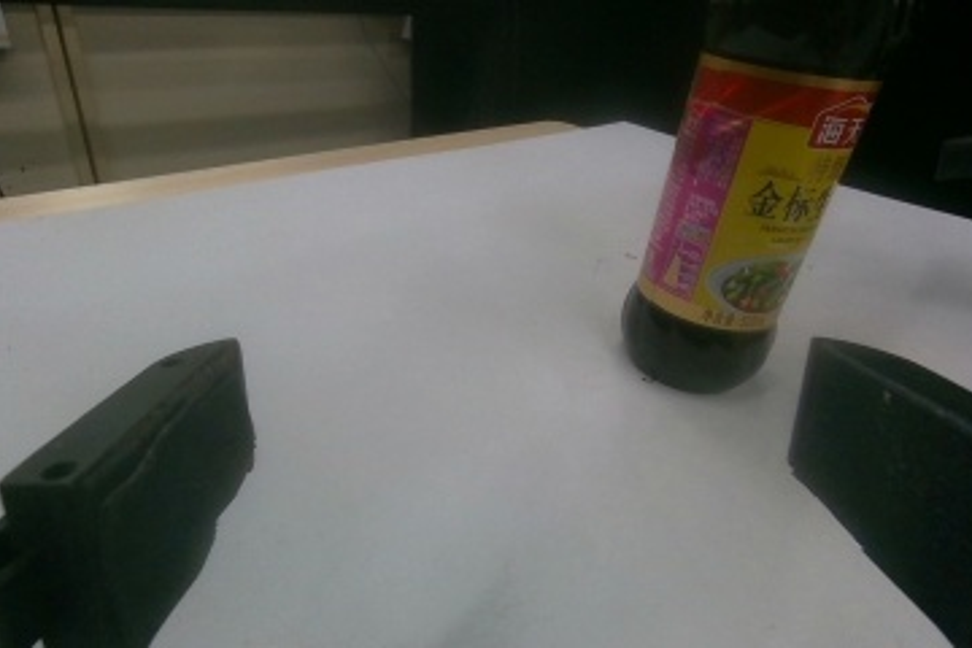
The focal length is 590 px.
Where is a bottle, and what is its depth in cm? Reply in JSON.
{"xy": [738, 214], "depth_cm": 21.8}
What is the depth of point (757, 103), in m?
0.200
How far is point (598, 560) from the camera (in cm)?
18.0
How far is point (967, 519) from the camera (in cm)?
6.3
